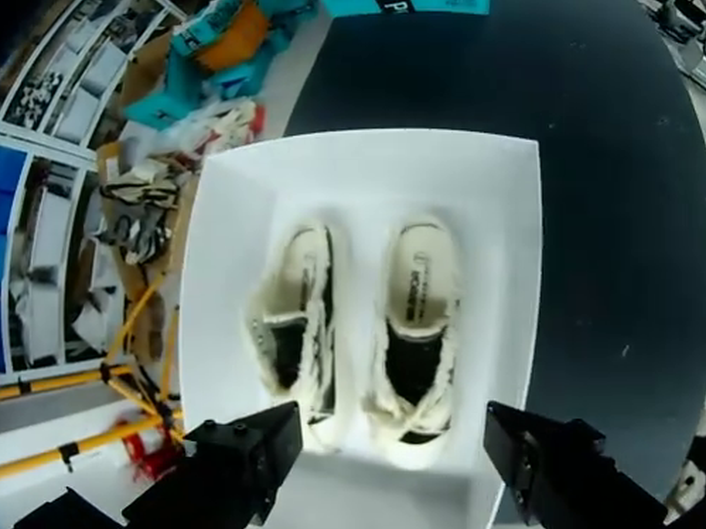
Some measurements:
The actual distance between point <490, 173> and the insole at <419, 280> is close to 12.6cm.
The insole at <419, 280> has a depth from the camera of 29.4cm.
Point <488, 388> sits 27.6cm from the camera.
The estimated depth of point <403, 221> from the camera is 30.0cm.
Straight-line distance, point <353, 473> to point <576, 273>: 35.8cm.
The vector from point <488, 388> to point <403, 221> has a length of 19.9cm.
The depth of point <490, 173> is 23.8cm.
Point <576, 273> appears at a camera distance of 26.5cm.
